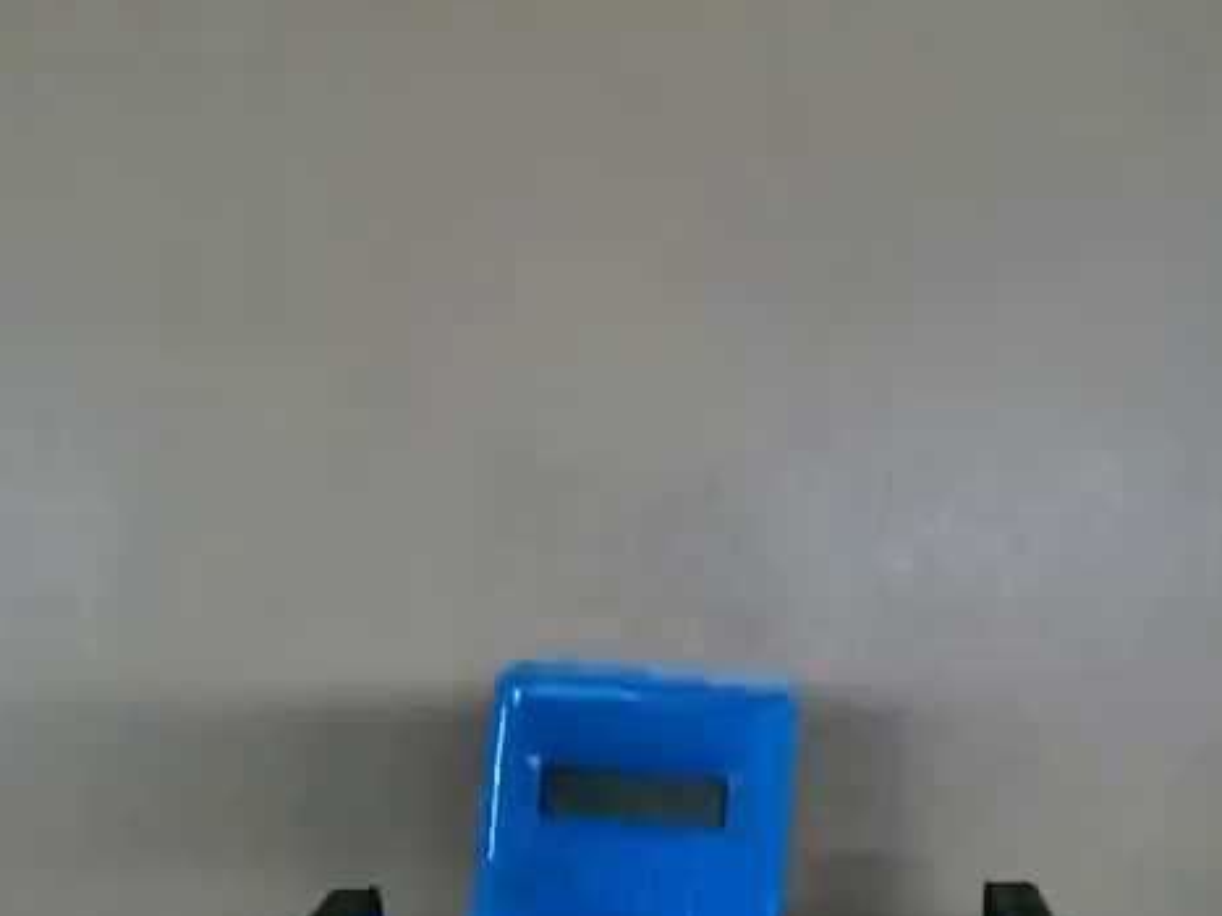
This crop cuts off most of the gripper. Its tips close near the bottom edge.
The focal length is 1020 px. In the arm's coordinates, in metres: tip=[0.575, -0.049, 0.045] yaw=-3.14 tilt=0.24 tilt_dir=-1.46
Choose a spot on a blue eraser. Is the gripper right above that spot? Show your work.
Blue eraser: at (629, 888)
Going straight down, the gripper lands at: (695, 887)
Gap right in the picture ≈ -0.010 m
Gap up in the picture ≈ 0.000 m
Picture right, in the arm's axes = (cos(yaw), sin(yaw)) = (cos(-3.14), sin(-3.14)) = (-1.000, -0.002)
Picture up, in the arm's axes = (-sin(yaw), cos(yaw)) = (0.002, -1.000)
Move = gap right * picture right + gap up * picture up = -0.010 * (-1.000, -0.002) + 0.000 * (0.002, -1.000) = (0.010, 0.000) m
Goal = tip + move = (0.575, -0.049) + (0.010, 0.000) = (0.585, -0.049) m
Length of the move = sqrt(0.010^2 + 0.000^2) = 0.010 m
Lined up (within 0.02 m)? 0.010 < 0.02, so yes
